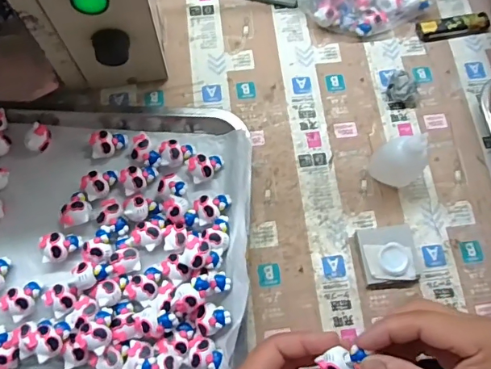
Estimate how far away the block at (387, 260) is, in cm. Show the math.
Opposite edges: (384, 226), (394, 287)
True span ≈ 5.7 cm
Span in pixels = √((394 − 384)² + (287 − 226)²) = 62 px
Focal length ≈ 450 px
Distance from the camera = focal length × true span ÷ span in pixels = 450 × 5.7 ÷ 62 = 41.4 cm
